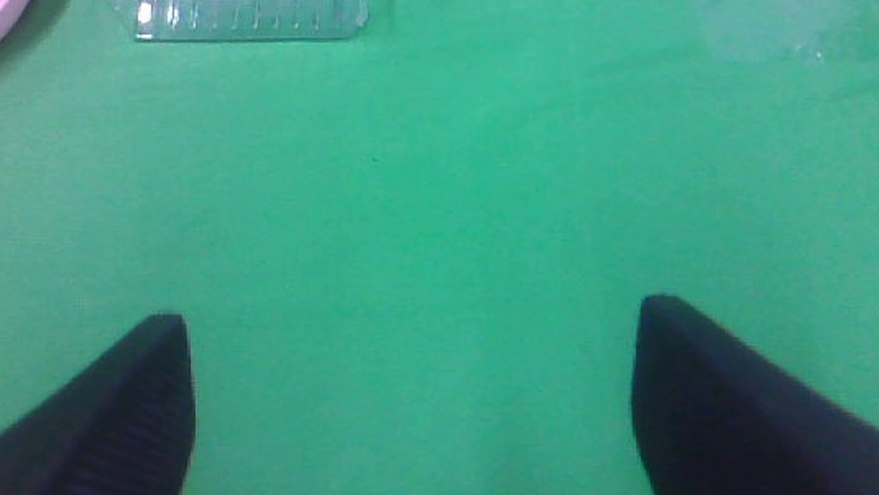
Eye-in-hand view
Input: To center the gripper on the green cloth seen at 633,76, go left or right?
Output: Should be right.
Input: Estimate how much forward motion is left before the fingertips come level with the green cloth seen at 633,76. [cm]
Output: Roughly 30.5 cm ahead of the tips.
